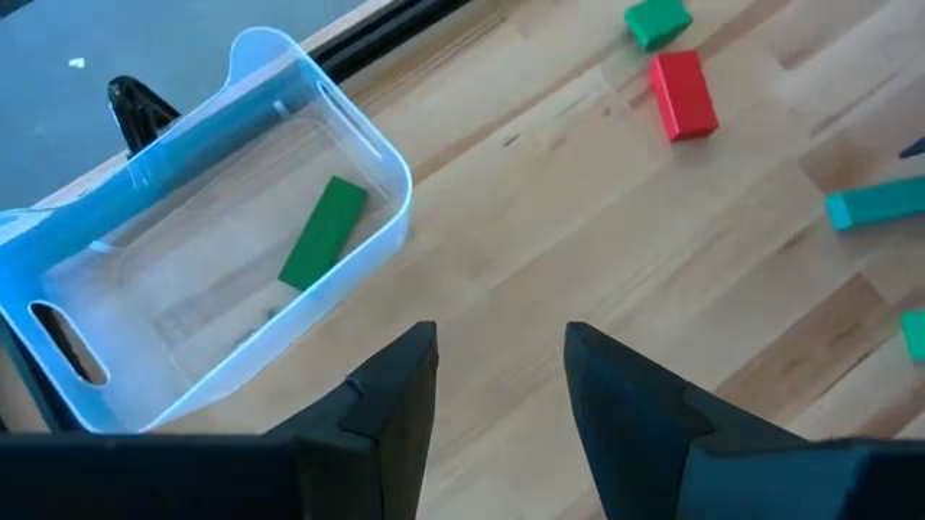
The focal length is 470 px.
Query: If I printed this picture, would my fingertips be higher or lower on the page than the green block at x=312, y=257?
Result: lower
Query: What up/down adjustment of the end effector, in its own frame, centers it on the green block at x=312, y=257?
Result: down: 0.043 m
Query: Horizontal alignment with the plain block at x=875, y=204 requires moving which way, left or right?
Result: right
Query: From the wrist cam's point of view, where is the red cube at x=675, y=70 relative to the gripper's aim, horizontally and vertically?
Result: right: 0.135 m; up: 0.072 m
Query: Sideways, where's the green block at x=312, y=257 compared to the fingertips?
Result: left: 0.108 m
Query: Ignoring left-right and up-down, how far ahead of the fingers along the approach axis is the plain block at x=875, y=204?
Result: 0.207 m
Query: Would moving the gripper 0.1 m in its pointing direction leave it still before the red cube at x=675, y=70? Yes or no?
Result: yes
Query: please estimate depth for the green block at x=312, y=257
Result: 0.299 m
